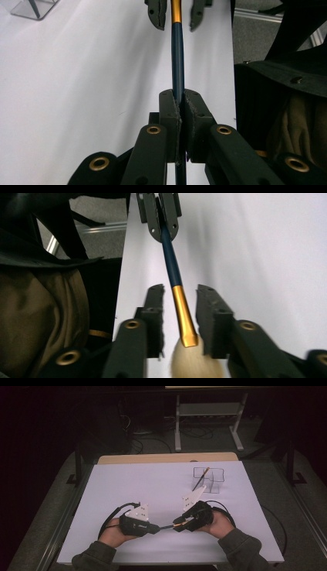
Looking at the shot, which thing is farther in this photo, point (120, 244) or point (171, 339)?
point (120, 244)

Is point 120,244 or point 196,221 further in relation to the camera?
point 120,244

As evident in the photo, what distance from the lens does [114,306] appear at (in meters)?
0.367

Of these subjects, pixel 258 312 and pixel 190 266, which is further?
pixel 190 266

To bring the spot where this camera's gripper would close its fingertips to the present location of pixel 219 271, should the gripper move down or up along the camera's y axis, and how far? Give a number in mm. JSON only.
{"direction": "up", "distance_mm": 26}

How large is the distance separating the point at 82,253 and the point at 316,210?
21.13 inches

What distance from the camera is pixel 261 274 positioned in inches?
8.72

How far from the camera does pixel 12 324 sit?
0.248 m

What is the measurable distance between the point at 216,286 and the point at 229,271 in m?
0.029

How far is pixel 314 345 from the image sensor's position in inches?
6.86

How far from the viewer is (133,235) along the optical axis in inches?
11.13

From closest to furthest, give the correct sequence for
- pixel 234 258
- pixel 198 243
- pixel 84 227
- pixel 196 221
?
pixel 234 258, pixel 198 243, pixel 196 221, pixel 84 227

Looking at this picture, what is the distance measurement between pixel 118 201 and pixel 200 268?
1.257 m

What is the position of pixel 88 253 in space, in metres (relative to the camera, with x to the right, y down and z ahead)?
(-0.470, -0.200, 1.047)

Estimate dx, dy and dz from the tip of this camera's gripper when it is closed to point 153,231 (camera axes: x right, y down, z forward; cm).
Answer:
(-1.7, -5.3, 3.2)

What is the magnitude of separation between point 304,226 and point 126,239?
0.905 feet

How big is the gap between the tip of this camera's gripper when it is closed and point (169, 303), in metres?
0.107

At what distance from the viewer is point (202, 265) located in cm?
24.0

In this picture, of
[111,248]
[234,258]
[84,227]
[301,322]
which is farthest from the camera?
[84,227]

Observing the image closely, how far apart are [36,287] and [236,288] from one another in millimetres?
328

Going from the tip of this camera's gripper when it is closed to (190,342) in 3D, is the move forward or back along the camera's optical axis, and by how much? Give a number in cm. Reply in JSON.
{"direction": "back", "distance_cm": 3.3}

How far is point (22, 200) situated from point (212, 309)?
33.1cm

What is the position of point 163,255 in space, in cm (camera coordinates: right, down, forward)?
(0.0, -4.5, 25.7)

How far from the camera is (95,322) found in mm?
344

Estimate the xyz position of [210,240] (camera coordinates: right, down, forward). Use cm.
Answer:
(7.3, -7.0, 26.0)

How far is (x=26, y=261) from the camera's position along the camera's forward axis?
0.990ft

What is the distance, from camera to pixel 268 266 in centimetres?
22.6
